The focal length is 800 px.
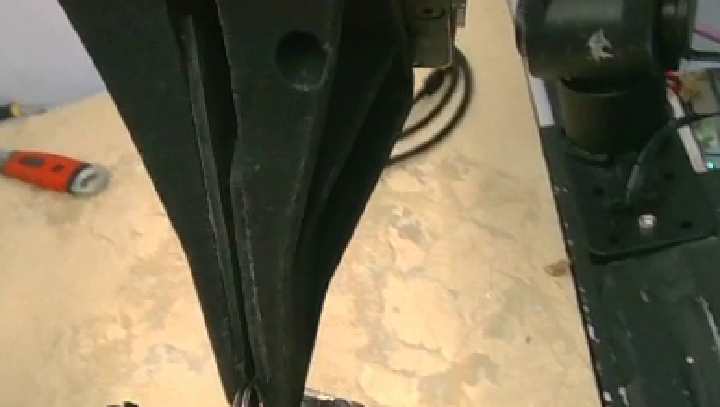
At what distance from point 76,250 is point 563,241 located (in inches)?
15.25

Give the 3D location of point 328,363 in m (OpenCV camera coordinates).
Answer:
(-0.021, 0.101, 0.496)

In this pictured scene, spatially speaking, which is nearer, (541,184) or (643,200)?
(643,200)

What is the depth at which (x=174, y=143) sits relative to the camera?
130 millimetres

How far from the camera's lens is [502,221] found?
1.770 ft

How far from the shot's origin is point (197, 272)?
0.141 m

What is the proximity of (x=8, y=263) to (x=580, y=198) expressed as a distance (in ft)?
1.540

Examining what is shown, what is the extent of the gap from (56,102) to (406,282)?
1.782 feet

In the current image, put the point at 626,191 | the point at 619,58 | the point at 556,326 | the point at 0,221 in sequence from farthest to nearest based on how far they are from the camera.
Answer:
the point at 0,221, the point at 626,191, the point at 556,326, the point at 619,58

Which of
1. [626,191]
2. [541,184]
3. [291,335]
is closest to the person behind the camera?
[291,335]

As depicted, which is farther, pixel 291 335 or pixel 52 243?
pixel 52 243

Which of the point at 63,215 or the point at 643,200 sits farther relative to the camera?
the point at 63,215

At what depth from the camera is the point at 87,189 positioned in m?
0.693

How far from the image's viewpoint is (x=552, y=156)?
56.2 cm

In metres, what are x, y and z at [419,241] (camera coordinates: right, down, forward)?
(0.038, 0.027, 0.546)

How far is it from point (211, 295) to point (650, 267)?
1.273 ft

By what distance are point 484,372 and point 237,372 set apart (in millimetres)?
335

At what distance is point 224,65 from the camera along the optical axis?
12.8cm

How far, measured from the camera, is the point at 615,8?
43.3 cm

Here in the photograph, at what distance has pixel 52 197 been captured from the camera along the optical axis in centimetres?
70.8

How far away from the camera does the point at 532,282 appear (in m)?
0.499

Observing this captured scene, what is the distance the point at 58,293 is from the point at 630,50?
1.466 feet

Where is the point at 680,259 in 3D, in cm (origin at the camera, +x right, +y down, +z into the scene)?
(18.1, 3.4, 47.5)
